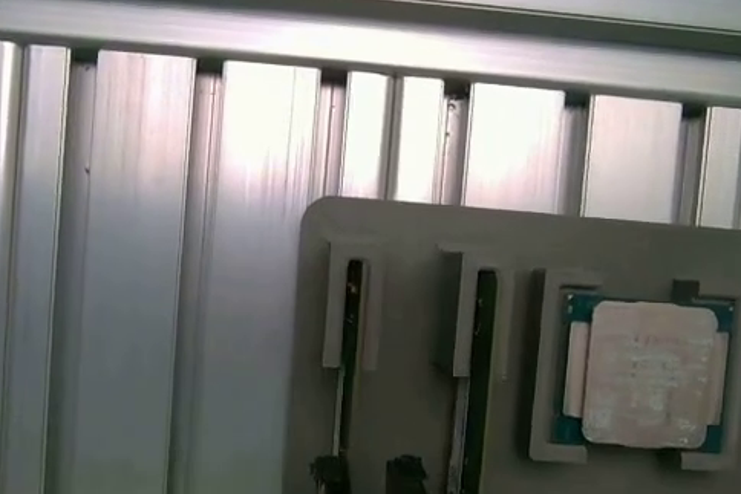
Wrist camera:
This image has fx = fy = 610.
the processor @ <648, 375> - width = 0.050 m
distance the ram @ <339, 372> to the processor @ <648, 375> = 0.092 m
